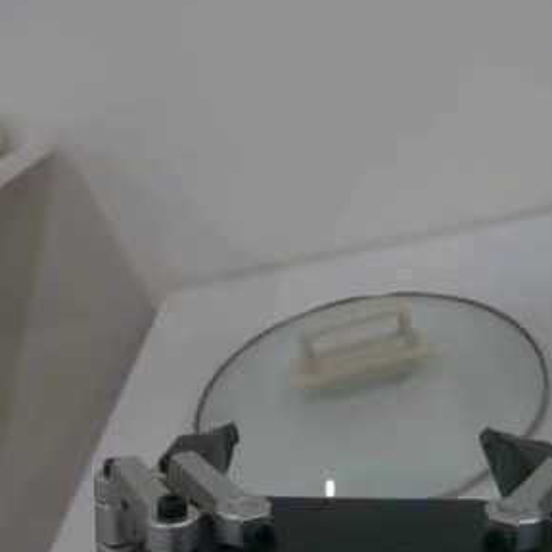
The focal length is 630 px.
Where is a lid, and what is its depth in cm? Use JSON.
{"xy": [363, 393], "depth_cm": 49.7}
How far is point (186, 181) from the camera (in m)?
0.705
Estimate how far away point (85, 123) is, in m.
0.673
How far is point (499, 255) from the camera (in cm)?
65.8
